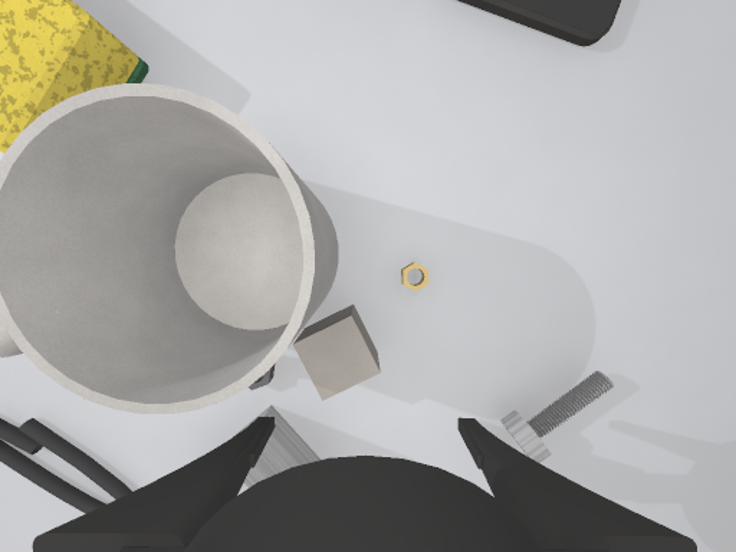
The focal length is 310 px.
Estimate the distance between the camera and the nut at (423, 276). A rough figure will do. Answer in a sentence. It's 158 millimetres away.
What depth would a depth sensor at the camera report for the bolt at (554, 416)? A rough figure will do. Tell me briefly. Maybe 154 millimetres.
The mug at (155, 249) is how far from the camera? A rough figure will do. Answer in a sentence. I'd say 140 millimetres.
Work out how far the bolt at (554, 416) is from the nut at (423, 276). A rough figure will do. Tell me briefly. Around 96 millimetres, point to point.
How much more distant than the block at (338, 352) is the spot at (733, 115)? A rough figure will do. Tell me briefly. Estimated 23 millimetres.
Give me the depth of the spot at (135, 301). A rough figure will do. Tell me briefly. Close to 122 millimetres.
How far away from the viewer does the spot at (707, 475) sit? A rough figure will do. Tell me briefly. Roughly 174 millimetres from the viewpoint.
What's the 3D distance the mug at (155, 249) to the block at (338, 352)? A rough figure will do. Tell me briefly. Around 96 millimetres.
